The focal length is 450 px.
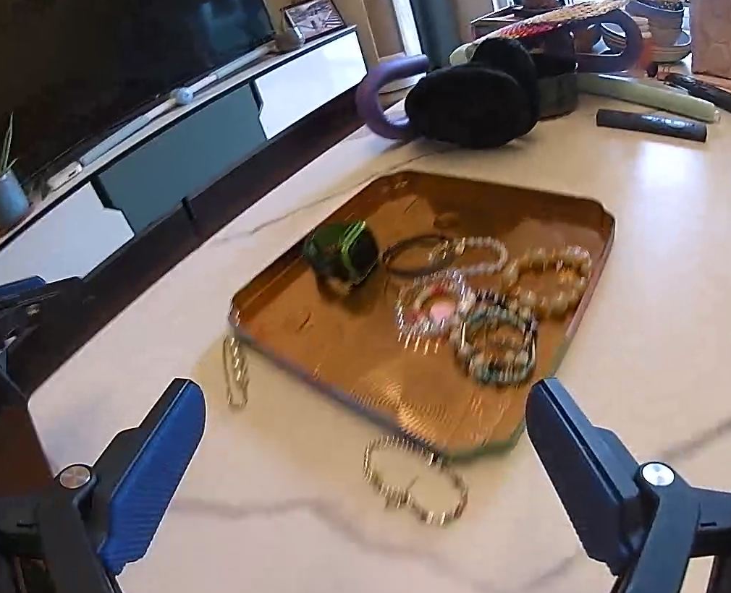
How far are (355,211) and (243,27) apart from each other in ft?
4.38

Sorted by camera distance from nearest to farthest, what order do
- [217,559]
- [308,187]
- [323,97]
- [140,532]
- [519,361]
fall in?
[140,532]
[217,559]
[519,361]
[308,187]
[323,97]

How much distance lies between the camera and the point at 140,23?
1.07 meters

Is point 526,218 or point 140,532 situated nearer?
point 140,532

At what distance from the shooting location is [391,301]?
0.35 meters

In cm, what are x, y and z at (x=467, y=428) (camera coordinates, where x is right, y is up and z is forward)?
(6.0, -7.8, 24.9)

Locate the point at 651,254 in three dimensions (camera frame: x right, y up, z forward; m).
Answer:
(0.228, 0.029, 0.303)

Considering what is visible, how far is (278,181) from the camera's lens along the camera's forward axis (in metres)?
1.60

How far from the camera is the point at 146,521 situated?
7.5 cm

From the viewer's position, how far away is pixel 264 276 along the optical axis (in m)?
0.39

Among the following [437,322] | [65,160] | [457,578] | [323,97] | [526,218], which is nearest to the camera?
[457,578]

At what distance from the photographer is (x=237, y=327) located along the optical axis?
34.4 centimetres

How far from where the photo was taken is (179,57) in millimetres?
1221

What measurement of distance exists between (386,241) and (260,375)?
0.17m

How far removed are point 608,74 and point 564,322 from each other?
0.47m

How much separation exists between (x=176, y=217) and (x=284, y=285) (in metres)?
1.11

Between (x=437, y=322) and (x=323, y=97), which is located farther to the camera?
(x=323, y=97)

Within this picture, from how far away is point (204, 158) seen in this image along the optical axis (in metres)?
1.27

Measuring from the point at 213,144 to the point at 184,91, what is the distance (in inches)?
7.97

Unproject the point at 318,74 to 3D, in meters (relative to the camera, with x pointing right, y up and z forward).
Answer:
(-0.175, 0.824, 1.503)

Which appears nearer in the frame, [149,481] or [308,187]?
[149,481]

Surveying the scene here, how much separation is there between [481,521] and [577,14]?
1.810ft

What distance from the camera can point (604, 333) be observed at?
0.877 feet
